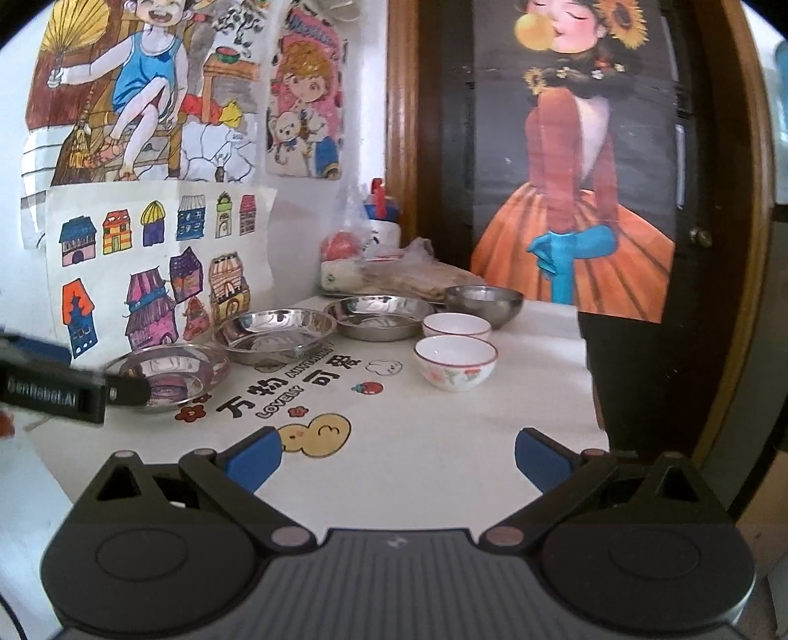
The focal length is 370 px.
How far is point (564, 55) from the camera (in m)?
0.70
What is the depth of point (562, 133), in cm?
79.6
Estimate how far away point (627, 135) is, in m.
0.73
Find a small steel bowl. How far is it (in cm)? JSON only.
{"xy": [362, 314], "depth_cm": 57.4}
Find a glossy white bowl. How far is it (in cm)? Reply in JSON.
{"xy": [449, 374], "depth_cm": 34.3}
